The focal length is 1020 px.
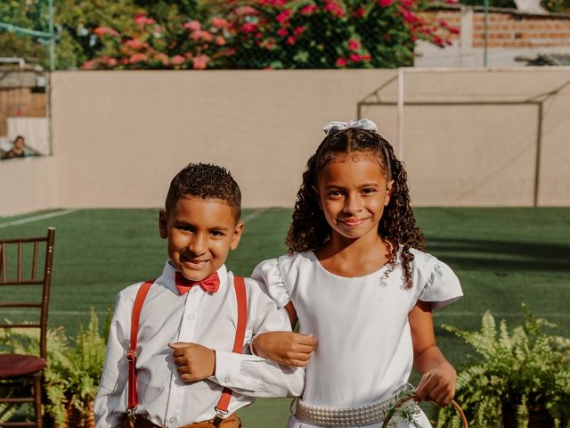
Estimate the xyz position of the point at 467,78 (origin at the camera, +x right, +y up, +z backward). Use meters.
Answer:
(2.89, 2.14, -16.22)

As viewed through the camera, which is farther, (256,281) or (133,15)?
(133,15)

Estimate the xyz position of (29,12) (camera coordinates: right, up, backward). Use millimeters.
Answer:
(-3934, 3110, -15773)

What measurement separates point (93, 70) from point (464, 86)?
19.5 ft

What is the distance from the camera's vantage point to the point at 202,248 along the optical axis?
2387 mm

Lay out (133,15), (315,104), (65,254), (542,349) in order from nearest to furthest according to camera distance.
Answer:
(542,349) → (65,254) → (315,104) → (133,15)

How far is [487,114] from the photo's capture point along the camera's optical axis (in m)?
16.2

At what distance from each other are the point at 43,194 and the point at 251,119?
3499 mm

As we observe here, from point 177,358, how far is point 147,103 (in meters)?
14.5

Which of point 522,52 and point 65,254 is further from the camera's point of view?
point 522,52

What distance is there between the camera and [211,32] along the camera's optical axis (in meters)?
17.9

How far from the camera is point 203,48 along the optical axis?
57.3 feet

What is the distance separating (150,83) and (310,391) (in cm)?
1446

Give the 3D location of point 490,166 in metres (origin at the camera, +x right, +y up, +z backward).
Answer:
(3.25, 0.75, -16.20)

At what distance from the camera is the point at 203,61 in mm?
16984

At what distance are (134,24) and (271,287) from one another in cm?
2162

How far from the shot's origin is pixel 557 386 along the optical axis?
3.88 m

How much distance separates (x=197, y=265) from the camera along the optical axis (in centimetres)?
242

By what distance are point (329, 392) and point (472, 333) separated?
5.96ft

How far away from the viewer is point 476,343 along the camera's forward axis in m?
4.16

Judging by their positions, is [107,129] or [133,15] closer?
[107,129]

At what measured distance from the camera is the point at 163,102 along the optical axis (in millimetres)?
16547

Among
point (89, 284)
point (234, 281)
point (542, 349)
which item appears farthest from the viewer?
point (89, 284)
